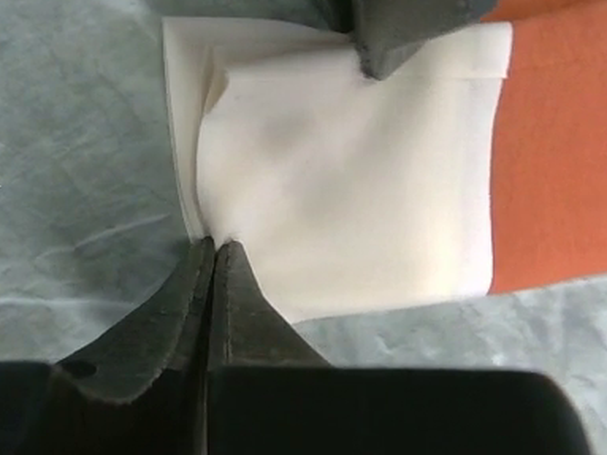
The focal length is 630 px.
Distance of the spot at pixel <488, 34> from camera < 8 cm?
No
How much more depth does the spot at pixel <553, 340> have than the spot at pixel <213, 151> in centimetres? Just the number.
5.2
How much further away from here is the spot at pixel <295, 297> than the spot at pixel <195, 32> in centimetres? Just the number.
2.1
Depth to the spot at pixel <213, 13>, please. In centimetres, please. Just the number.
13.5
What's the straight distance from the spot at pixel <213, 13> over to the spot at pixel <295, 297> in centimetres? Just the number.
7.0
Find the distance between the spot at pixel <140, 176> and the camera. In centimetres, please. Just the number.
14.1
How far off is the spot at pixel <553, 340> from the spot at pixel <213, 151> in centimetres? Just the number.
11.8
